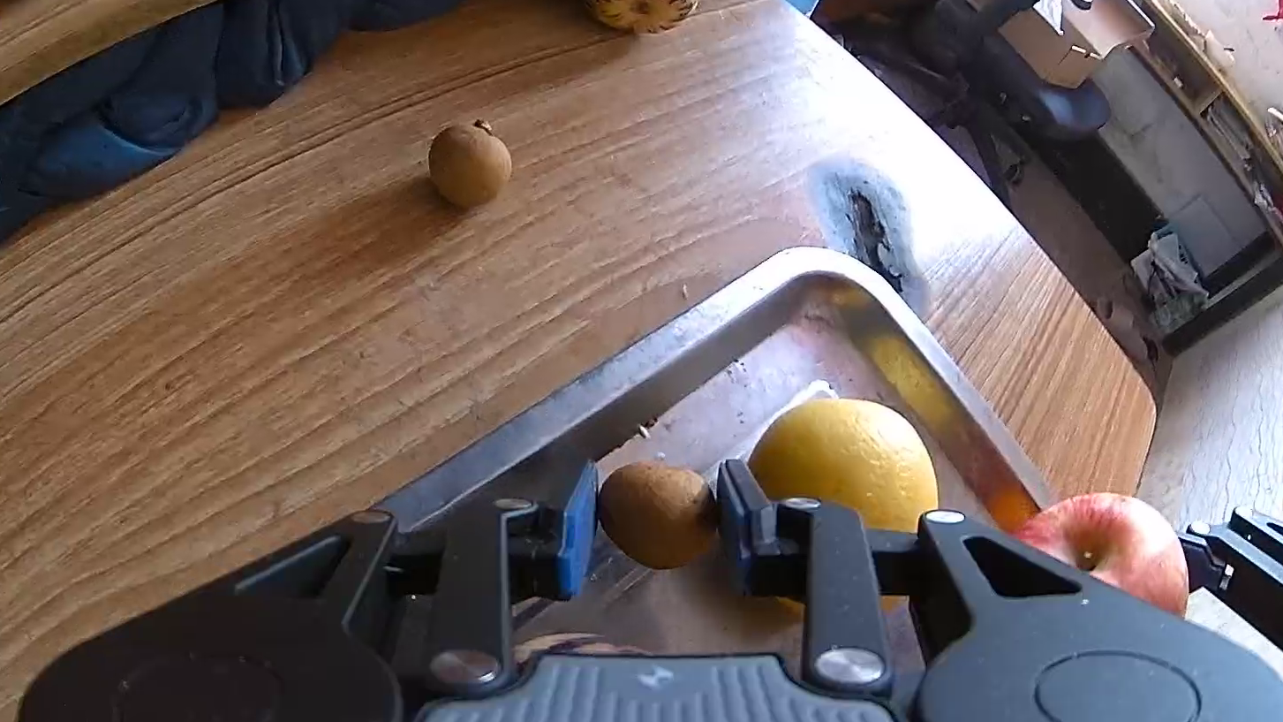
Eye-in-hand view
<question>Let's figure out how wide the small brown kiwi located at [467, 161] is.
(A) 4.1 cm
(B) 2.6 cm</question>
<answer>(B) 2.6 cm</answer>
<question>Quick one: depth of the dark blue cloth located at [124, 110]?
(A) 16.0 cm
(B) 26.4 cm</question>
<answer>(A) 16.0 cm</answer>
<question>Using depth, how far is the small brown kiwi located at [467, 161] from the dark blue cloth located at [124, 110]?
(A) 20.4 cm
(B) 51.4 cm
(C) 32.4 cm
(D) 12.9 cm</question>
<answer>(D) 12.9 cm</answer>
